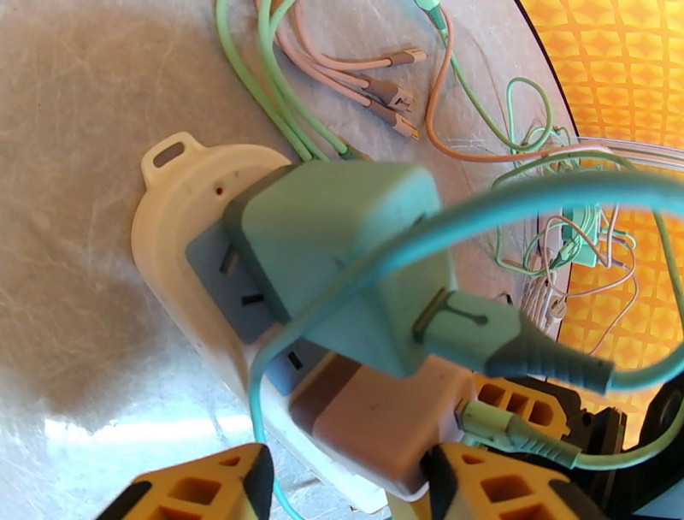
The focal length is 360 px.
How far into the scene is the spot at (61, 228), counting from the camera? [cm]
The depth is 7.6 cm.
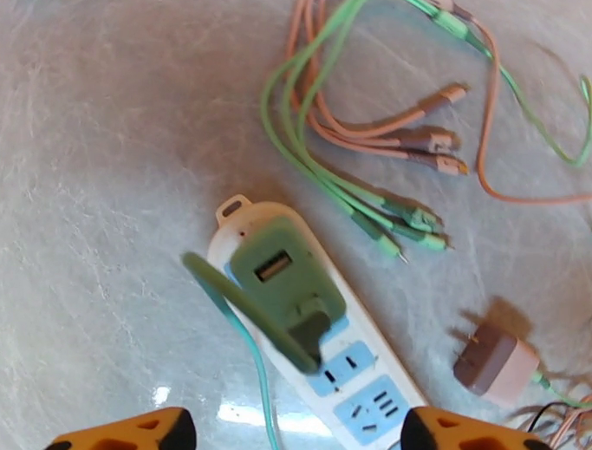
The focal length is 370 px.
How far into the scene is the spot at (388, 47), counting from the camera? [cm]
The depth is 19.2 cm.
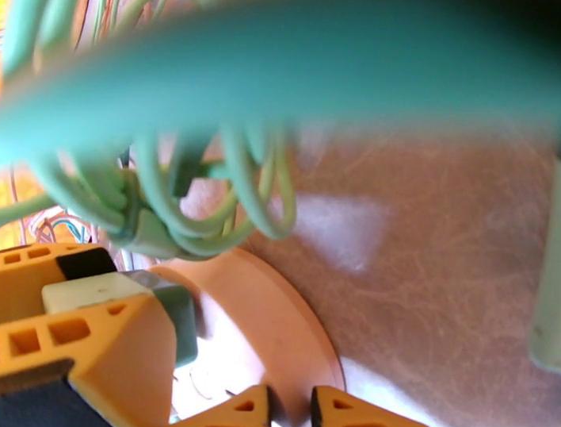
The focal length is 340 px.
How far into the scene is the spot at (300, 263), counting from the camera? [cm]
The depth is 9.7 cm.
